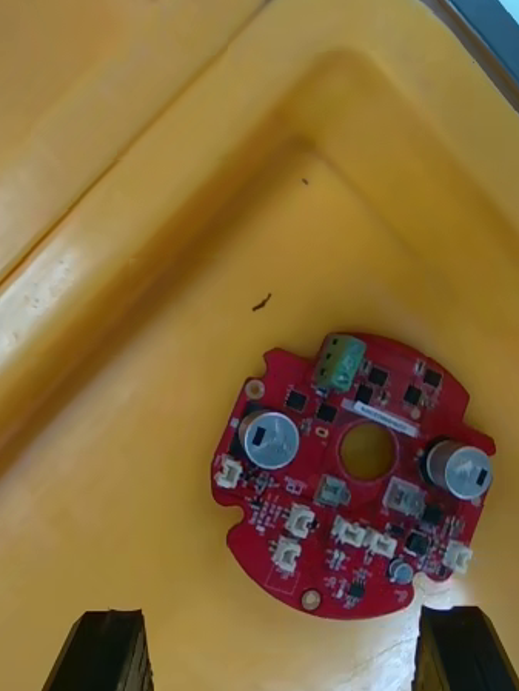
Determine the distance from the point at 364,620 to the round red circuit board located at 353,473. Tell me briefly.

approx 5.6 centimetres

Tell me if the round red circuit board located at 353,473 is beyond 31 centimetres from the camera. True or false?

False

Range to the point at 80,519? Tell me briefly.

The camera is 19.4 centimetres from the point at 80,519.

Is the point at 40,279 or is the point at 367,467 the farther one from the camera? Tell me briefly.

The point at 367,467 is the more distant one.

